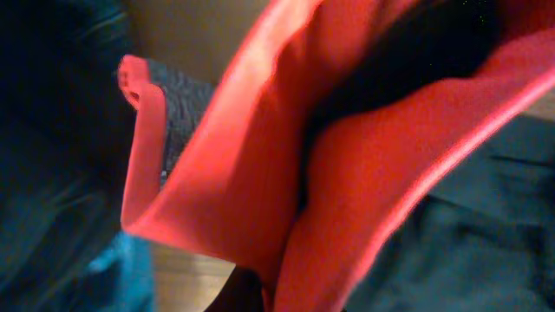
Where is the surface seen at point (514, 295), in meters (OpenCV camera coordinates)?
(0.198, 0.117, 0.234)

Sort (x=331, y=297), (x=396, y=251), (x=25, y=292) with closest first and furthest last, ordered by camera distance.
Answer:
(x=331, y=297) → (x=25, y=292) → (x=396, y=251)

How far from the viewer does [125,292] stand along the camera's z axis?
0.704ft

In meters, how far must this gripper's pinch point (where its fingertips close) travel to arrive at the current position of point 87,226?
0.14

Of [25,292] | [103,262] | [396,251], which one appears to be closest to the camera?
[25,292]

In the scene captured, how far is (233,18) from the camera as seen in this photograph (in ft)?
0.82

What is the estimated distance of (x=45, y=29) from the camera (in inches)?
7.17

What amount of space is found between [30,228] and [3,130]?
0.166ft

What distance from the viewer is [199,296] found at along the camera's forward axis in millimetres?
240

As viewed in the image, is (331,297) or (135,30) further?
(135,30)

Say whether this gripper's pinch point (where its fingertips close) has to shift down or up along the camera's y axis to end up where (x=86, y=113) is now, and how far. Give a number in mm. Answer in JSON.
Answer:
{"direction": "up", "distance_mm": 60}

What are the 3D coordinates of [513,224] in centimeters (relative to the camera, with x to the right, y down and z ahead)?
(20.3, 5.8, 24.0)

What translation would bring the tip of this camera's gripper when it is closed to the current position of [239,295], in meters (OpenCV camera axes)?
(-0.008, -0.004, -0.035)

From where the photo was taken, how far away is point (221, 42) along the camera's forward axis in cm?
24.8

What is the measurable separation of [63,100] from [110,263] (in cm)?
12.2

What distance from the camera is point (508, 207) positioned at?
0.24 metres

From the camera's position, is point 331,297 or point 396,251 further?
point 396,251

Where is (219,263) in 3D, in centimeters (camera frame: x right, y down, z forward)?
(-5.1, 9.2, 24.2)

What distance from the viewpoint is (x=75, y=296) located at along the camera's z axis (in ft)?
0.65

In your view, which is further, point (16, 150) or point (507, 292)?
point (507, 292)

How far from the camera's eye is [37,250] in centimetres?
15.3

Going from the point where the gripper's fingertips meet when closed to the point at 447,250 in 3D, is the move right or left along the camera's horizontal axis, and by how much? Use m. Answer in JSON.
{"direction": "right", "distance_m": 0.144}

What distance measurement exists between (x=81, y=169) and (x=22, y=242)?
0.145 feet

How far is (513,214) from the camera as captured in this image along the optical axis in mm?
241

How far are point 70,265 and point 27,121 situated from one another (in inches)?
3.66

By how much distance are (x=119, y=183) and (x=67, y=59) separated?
0.294 ft

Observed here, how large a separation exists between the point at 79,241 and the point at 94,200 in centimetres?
3.2
